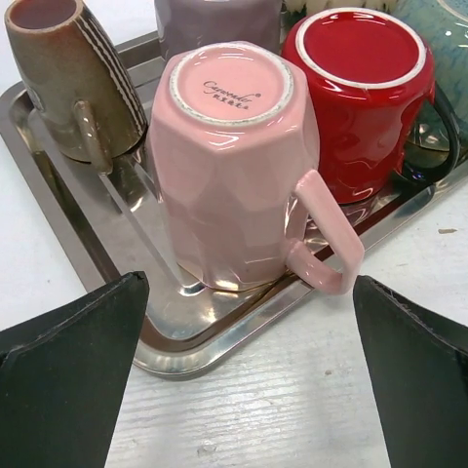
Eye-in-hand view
Suppose a cable pulls the brown striped mug @ [82, 93] and the pink faceted mug @ [234, 138] toward the lens at the same speed. Does the pink faceted mug @ [234, 138] arrive first?
yes
If the pink faceted mug @ [234, 138] got shoved away from the red mug @ [368, 65], would it move to the right from the camera's view?
no
When the gripper slides sideways to push the brown striped mug @ [82, 93], which side of the gripper leads, right or left, from the camera's view?
left
Would turning the camera left swing it toward or away from the steel tray @ [103, 218]?
toward
After a horizontal flip of this photo, the gripper would be on which side of the brown striped mug @ [82, 93]: left or right?
left
